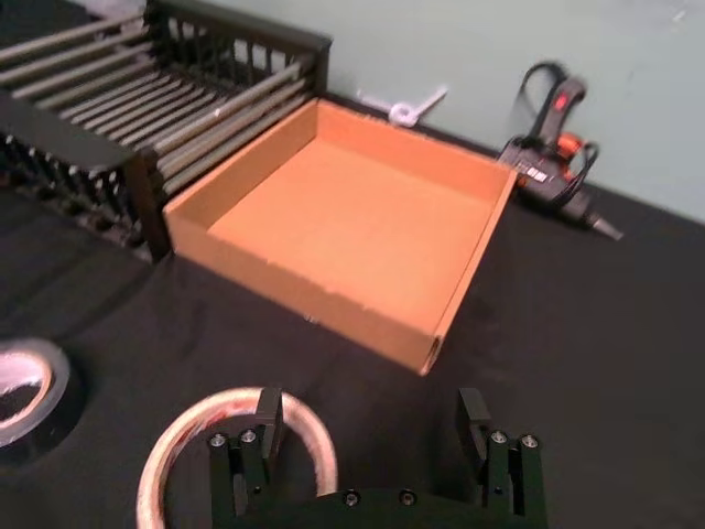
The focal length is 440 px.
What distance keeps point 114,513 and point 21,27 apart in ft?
2.186

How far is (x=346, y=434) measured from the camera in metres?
0.231

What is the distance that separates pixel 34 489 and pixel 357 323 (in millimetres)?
177

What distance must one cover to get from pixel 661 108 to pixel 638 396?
0.818 feet

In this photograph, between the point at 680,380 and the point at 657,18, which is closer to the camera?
the point at 680,380

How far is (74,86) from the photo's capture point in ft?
1.338

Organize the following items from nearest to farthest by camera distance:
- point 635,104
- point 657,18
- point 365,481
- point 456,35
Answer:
1. point 365,481
2. point 657,18
3. point 635,104
4. point 456,35

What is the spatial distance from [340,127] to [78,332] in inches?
10.95

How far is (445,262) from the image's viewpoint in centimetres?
32.8

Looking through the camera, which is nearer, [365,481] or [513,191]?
[365,481]

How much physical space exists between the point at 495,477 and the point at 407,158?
0.309 metres

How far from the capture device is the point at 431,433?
0.235m

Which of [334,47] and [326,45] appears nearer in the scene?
[326,45]

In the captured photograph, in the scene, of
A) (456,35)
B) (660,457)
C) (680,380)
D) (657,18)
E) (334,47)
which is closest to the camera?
(660,457)

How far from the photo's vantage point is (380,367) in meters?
0.261

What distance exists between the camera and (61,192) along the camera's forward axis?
31.9cm

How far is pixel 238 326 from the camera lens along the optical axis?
0.896 ft

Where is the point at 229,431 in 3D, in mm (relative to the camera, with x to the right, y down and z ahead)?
(-66, 85, 228)

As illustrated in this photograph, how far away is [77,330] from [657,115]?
1.541 ft

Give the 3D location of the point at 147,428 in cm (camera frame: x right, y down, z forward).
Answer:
(-10.9, 8.2, 22.5)

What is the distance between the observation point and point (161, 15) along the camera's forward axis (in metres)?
0.447

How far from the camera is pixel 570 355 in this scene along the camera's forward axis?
279 millimetres

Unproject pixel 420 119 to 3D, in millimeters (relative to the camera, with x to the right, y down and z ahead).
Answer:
(72, -166, 476)
